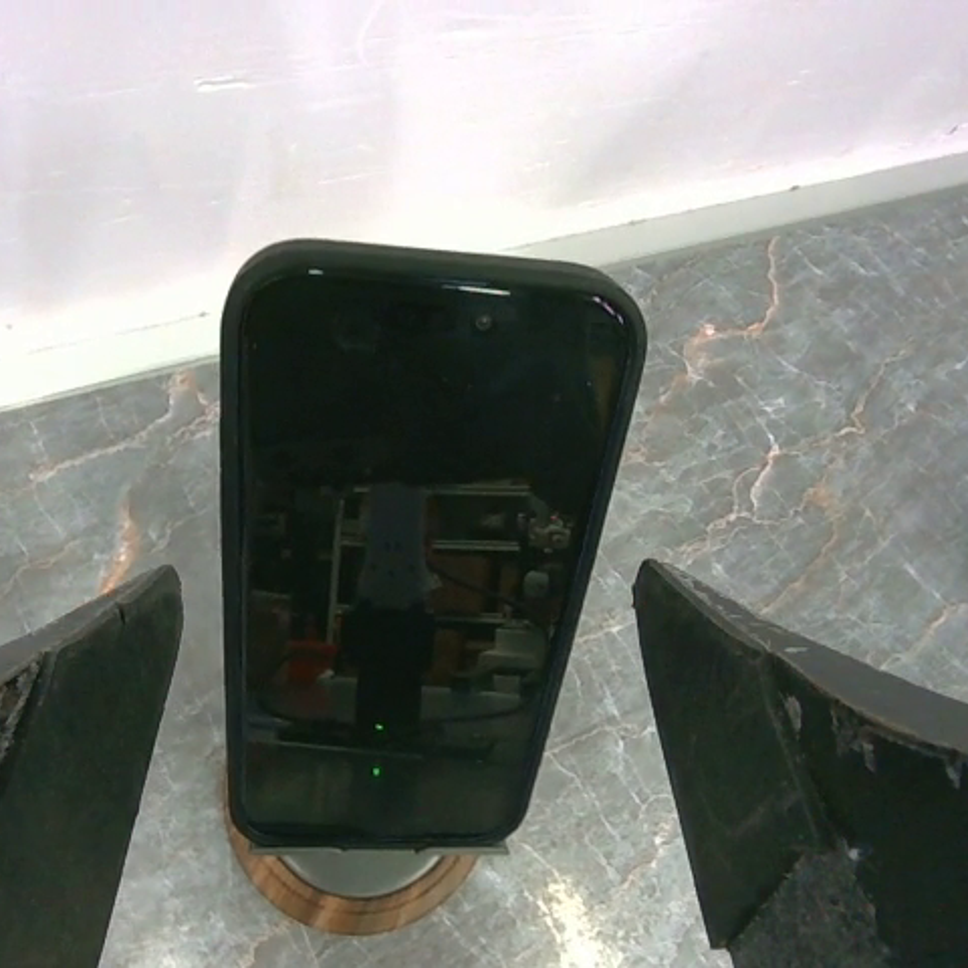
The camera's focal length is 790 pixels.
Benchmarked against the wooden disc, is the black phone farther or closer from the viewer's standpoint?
closer

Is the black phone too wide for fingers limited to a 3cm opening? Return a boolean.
true

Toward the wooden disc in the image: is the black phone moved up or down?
down

